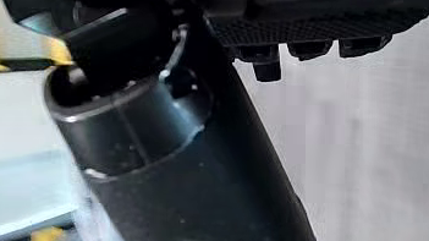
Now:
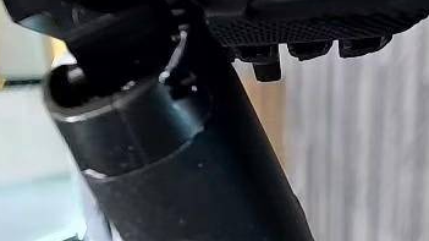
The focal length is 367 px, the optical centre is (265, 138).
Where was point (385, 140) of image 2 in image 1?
[336, 164]
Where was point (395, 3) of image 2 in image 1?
on the gripper
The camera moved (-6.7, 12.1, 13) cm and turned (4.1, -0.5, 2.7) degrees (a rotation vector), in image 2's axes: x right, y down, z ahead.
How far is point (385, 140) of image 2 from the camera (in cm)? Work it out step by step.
In image 1: (336, 164)
Lens distortion: small
Corrected for the turn = (336, 164) rotated by (-4.1, 0.5, -2.7) degrees = (342, 187)
Disparity in y = 187 - 140 = 47 px
Pixels from centre = 187 - 138 = 49 px
Depth = (focal length * move down - pixels from centre * move ahead) / disparity = (367 * 12.1 - 49 * 13) / 47 = (4440.7 - 637) / 47 = 3803.7 / 47 = 80.9 cm
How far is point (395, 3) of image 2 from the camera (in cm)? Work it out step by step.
In image 1: it moves with the camera, so can't triangulate
Estimated depth ~ 7.3 cm
